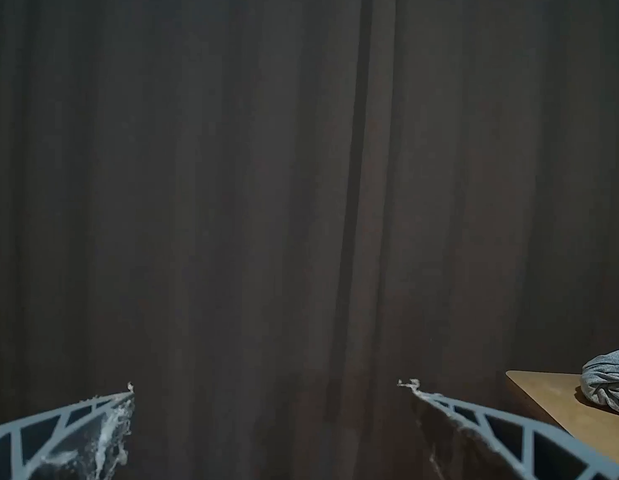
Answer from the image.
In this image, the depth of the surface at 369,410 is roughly 106 cm.
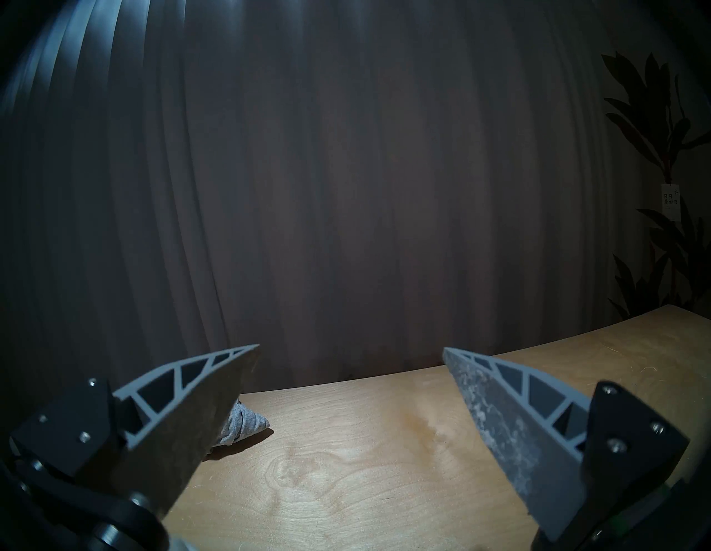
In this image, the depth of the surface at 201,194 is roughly 90 cm.
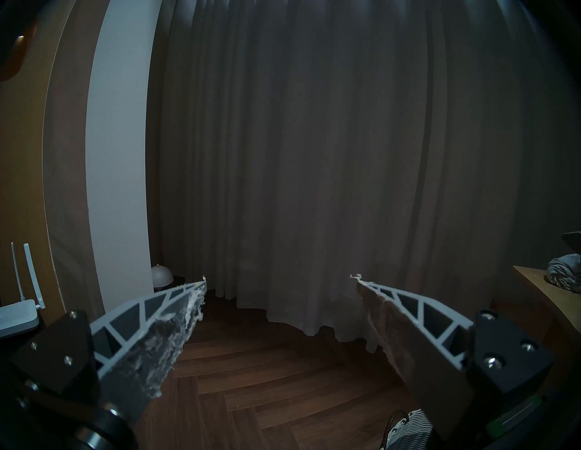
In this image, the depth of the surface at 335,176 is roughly 109 cm.
